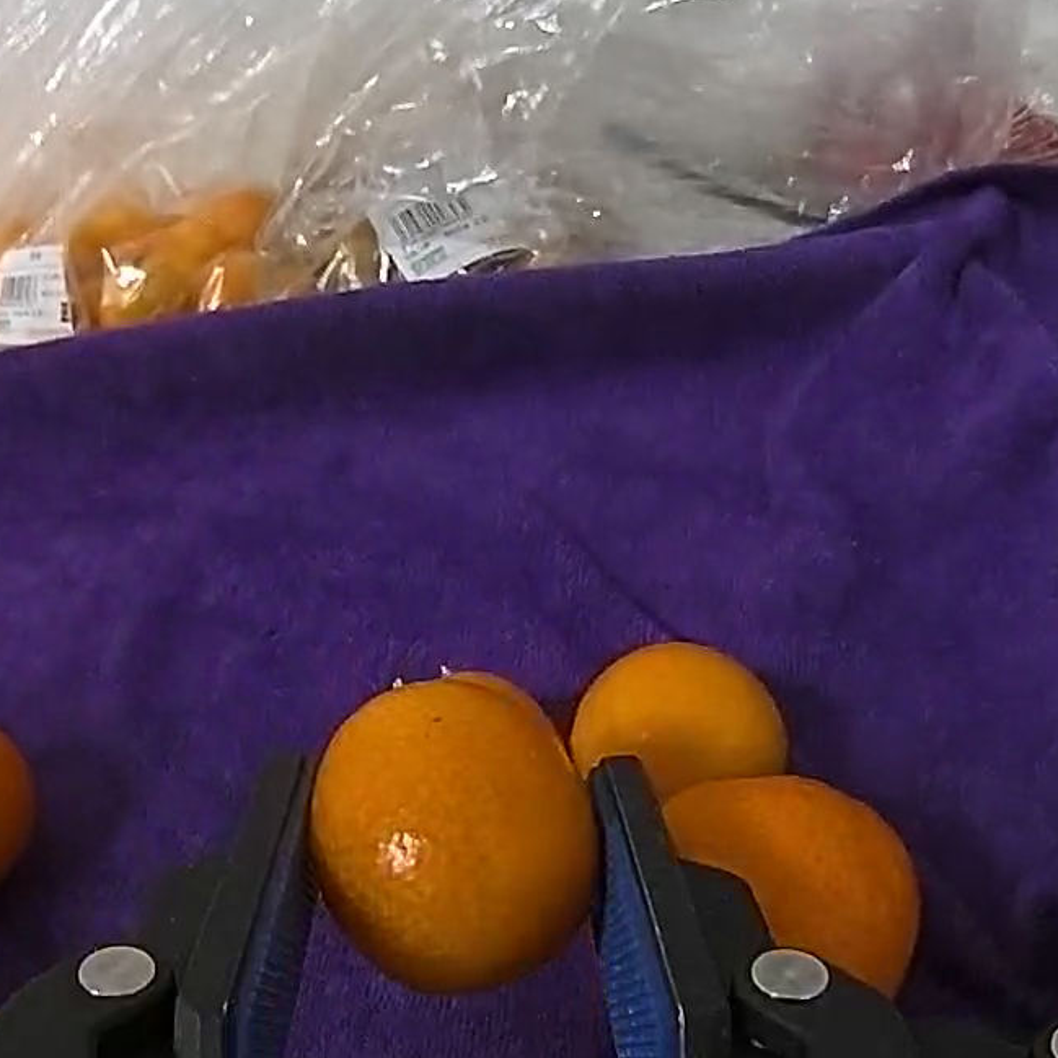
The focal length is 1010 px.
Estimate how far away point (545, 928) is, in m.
0.096
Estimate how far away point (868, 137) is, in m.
0.244
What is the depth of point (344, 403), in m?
0.264
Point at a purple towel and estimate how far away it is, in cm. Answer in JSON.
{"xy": [872, 458], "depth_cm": 20.0}
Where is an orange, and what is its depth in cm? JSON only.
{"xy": [447, 819], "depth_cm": 9.7}
